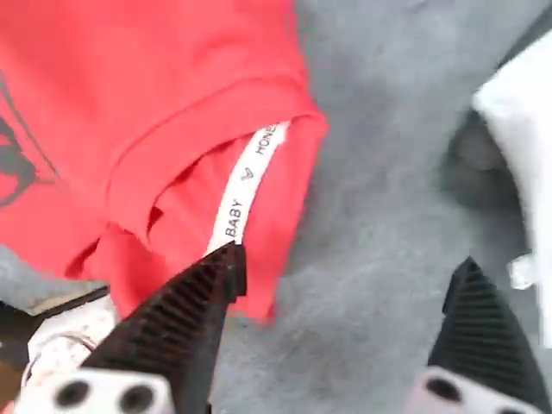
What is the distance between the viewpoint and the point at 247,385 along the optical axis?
0.870 feet

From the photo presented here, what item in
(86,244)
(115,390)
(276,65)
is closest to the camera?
(115,390)

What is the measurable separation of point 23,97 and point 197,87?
8.2 cm

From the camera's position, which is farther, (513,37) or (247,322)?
(247,322)

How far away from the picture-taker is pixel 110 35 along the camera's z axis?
18.1 cm

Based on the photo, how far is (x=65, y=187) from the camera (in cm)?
20.4

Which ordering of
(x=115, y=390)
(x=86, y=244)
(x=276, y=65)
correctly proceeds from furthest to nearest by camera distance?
(x=86, y=244)
(x=276, y=65)
(x=115, y=390)

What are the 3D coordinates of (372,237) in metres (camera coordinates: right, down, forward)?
(0.059, 0.021, 0.229)

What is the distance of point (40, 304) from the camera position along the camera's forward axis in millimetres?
237

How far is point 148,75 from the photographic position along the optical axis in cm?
18.4

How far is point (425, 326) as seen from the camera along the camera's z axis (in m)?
0.255

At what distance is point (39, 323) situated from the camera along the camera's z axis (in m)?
0.237

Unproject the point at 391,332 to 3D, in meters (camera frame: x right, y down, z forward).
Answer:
(0.078, 0.084, 0.255)

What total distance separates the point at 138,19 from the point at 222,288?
135 millimetres

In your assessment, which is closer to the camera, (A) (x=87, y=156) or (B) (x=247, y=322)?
(A) (x=87, y=156)

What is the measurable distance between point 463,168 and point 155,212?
150mm

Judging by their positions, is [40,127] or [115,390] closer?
[115,390]

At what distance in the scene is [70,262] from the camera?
214mm

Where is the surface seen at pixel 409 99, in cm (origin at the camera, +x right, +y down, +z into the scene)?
(7.1, -5.3, 20.2)

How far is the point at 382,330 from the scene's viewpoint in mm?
254

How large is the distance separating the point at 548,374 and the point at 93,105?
0.347m

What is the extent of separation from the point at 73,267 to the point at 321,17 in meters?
0.184

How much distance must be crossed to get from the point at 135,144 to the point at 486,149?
0.531 feet
